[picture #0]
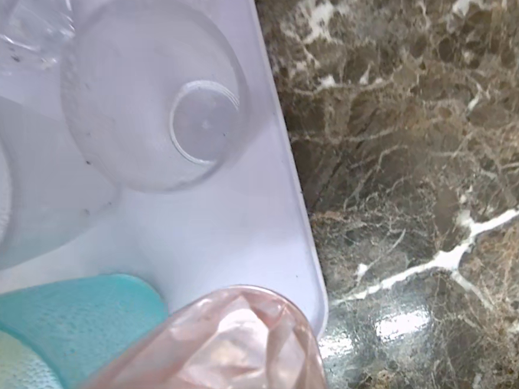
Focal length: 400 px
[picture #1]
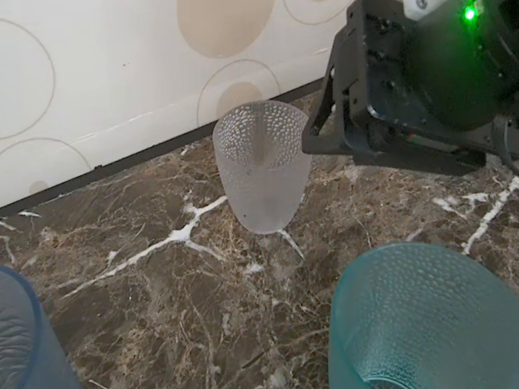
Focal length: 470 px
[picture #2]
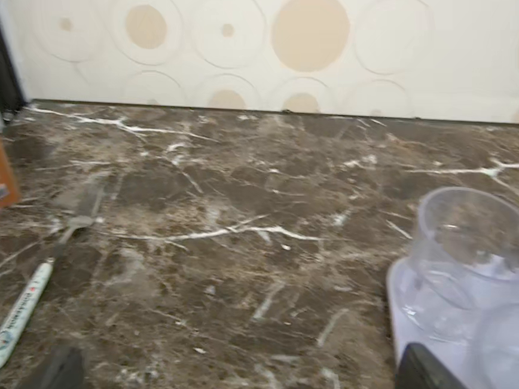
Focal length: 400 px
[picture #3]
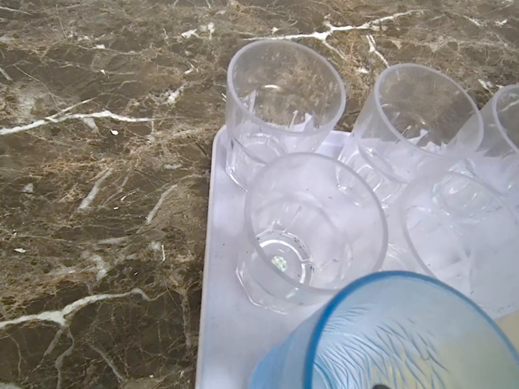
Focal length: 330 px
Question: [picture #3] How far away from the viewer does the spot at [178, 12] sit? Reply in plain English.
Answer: It's 39.5 cm away.

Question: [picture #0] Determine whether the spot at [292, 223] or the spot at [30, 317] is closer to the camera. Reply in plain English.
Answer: The spot at [30, 317] is nearer.

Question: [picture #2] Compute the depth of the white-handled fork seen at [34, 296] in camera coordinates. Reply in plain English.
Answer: Maybe 33.4 cm.

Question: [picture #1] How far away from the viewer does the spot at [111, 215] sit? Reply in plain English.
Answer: Approximately 39.7 cm.

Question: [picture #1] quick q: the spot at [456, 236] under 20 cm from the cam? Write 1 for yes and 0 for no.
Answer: 0

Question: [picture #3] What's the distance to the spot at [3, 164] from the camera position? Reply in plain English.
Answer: The depth is 26.0 cm.

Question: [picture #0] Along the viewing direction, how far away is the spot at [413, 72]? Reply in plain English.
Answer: Close to 24.0 cm.

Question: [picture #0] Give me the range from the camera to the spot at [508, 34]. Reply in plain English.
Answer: Roughly 23.0 cm from the viewpoint.

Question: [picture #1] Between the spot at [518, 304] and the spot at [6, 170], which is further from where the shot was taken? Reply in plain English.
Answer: The spot at [6, 170].

